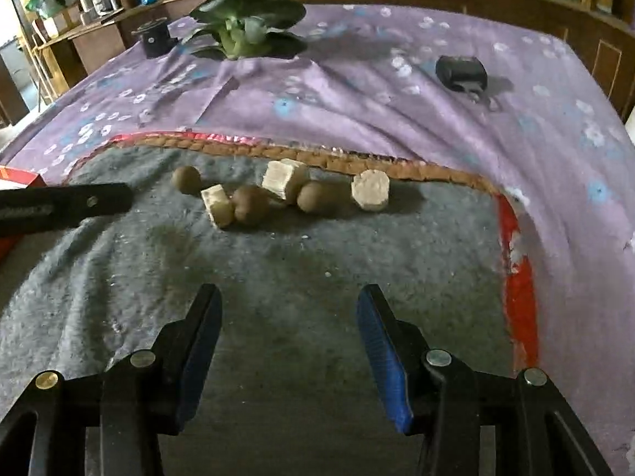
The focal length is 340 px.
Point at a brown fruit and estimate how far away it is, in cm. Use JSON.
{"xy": [249, 200], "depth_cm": 21.0}
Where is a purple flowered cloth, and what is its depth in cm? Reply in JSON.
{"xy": [551, 141], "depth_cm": 23.3}
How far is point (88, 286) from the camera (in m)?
0.203
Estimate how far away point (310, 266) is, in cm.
19.3
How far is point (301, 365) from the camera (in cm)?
15.4
